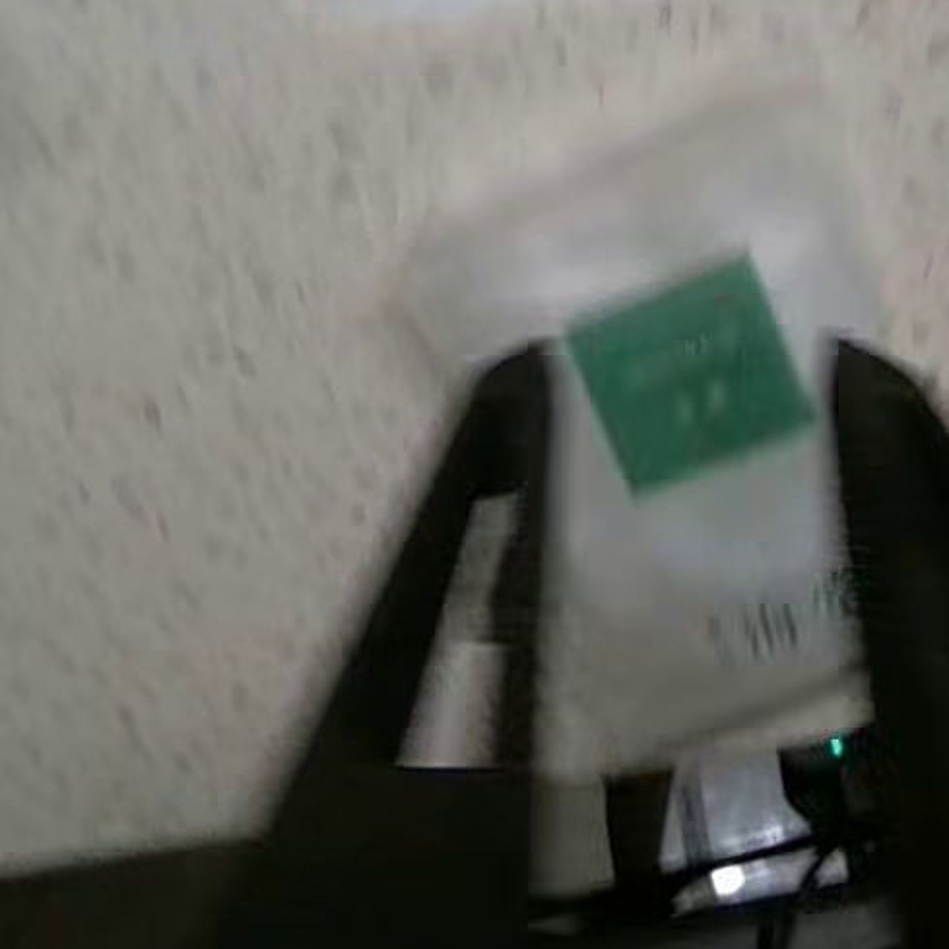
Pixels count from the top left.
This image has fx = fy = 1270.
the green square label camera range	18.2cm
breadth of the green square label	2.9cm
